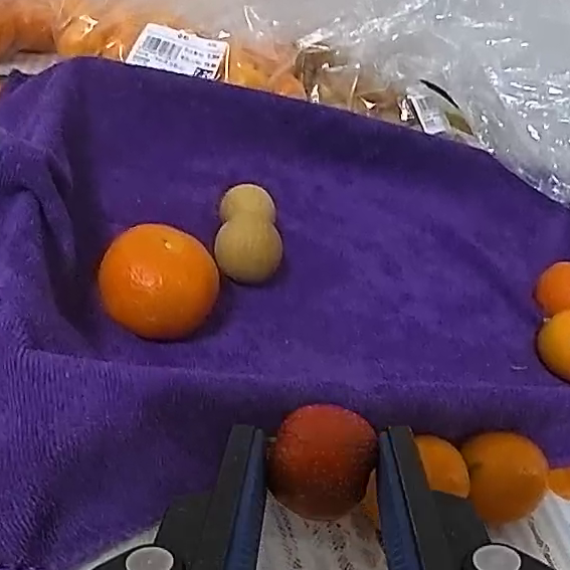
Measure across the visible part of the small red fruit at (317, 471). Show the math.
Real size ~ 2.3 cm
Opposite edges: (304, 516), (337, 406)
Size in pixels = sqrt((337 - 304)**2 + (516 - 406)**2) = 115 px
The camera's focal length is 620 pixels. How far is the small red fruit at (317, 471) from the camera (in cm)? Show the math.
Depth = focal length * real size / size in pixels = 620 * 2.3 / 115 = 12.4 cm
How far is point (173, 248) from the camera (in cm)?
19.9
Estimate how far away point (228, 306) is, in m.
0.231
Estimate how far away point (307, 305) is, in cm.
24.9
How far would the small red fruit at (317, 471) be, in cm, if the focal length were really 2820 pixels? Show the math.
Depth = focal length * real size / size in pixels = 2820 * 2.3 / 115 = 56.4 cm
